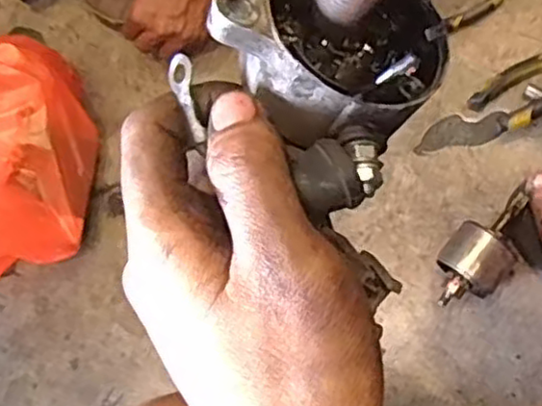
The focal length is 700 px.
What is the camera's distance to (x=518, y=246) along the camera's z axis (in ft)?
2.260

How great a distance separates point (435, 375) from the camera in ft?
2.245

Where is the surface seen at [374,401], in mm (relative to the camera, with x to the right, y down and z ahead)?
(29, 54, 194)

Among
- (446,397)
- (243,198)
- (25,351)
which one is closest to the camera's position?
(243,198)

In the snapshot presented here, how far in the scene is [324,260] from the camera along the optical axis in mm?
188

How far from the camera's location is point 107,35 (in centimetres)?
81.5

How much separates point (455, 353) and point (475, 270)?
0.324 ft

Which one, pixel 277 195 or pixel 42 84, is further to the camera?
pixel 42 84

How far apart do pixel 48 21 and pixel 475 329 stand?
58.5 centimetres

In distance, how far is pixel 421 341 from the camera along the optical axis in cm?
69.3

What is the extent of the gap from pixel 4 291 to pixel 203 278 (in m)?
0.634

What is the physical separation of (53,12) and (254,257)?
2.390 feet

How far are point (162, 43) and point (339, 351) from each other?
0.598 metres

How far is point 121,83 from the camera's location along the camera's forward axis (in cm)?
80.2

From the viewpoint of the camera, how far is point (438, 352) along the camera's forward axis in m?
0.689

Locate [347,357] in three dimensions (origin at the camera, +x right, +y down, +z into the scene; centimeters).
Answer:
(2.0, 4.0, 18.6)

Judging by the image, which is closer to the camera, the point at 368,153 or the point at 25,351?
the point at 368,153

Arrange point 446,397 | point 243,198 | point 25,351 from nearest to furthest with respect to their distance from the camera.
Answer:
point 243,198
point 446,397
point 25,351

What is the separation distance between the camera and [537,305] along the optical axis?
2.242 feet

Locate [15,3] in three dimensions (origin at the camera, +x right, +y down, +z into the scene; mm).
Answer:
(-297, -234, 840)

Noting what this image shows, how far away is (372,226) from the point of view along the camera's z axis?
28.33 inches

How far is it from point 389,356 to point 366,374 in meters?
0.521

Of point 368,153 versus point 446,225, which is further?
point 446,225
